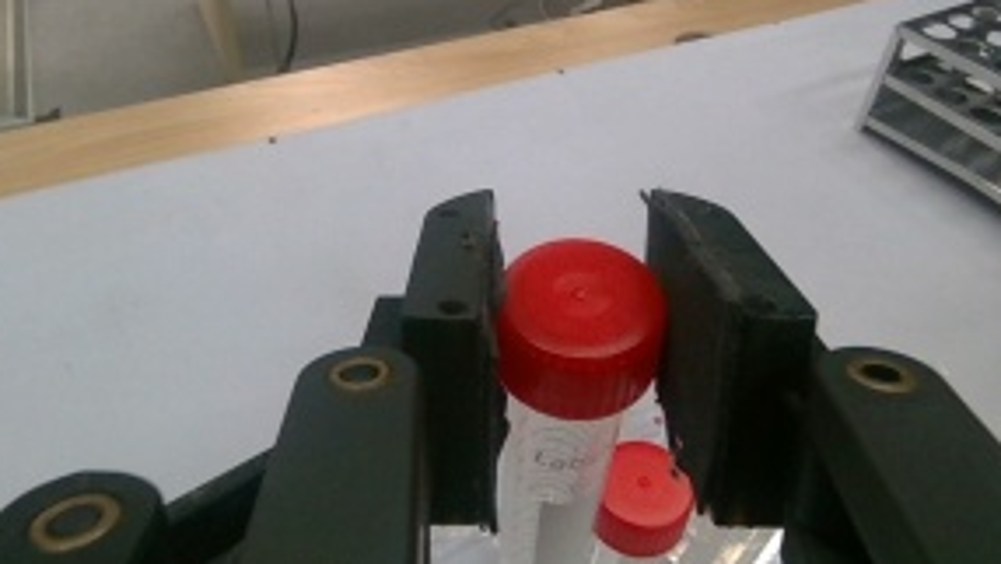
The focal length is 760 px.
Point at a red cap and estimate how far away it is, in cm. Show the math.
Location: (582, 299)
Edge pixels: (581, 239), (581, 418)
Size in pixels = 418 - 239 = 179 px
Physical size ≈ 2.5 cm
Depth = focal length × physical size / size in pixels = 760 × 2.5 / 179 = 10.6 cm
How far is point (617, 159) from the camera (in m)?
0.449
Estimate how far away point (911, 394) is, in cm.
6.9
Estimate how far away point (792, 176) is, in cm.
44.6
